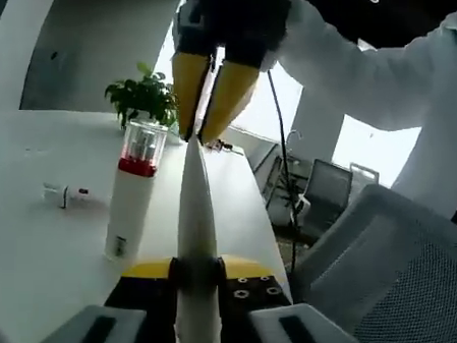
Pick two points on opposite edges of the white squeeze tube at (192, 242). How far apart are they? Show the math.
Real size ≈ 2.0 cm
Endpoints: (178, 242), (216, 243)
Size in the image = √((216 − 178)² + (243 − 242)²) = 38 px
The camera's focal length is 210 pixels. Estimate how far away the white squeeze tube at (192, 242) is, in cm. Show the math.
Distance from the camera = focal length × real size / size in the image = 210 × 2.0 / 38 = 11.1 cm
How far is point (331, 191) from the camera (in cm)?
158.0
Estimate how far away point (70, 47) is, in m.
2.524
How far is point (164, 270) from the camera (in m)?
0.090
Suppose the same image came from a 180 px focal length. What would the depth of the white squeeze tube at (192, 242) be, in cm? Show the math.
Distance from the camera = focal length × real size / size in the image = 180 × 2.0 / 38 = 9.5 cm
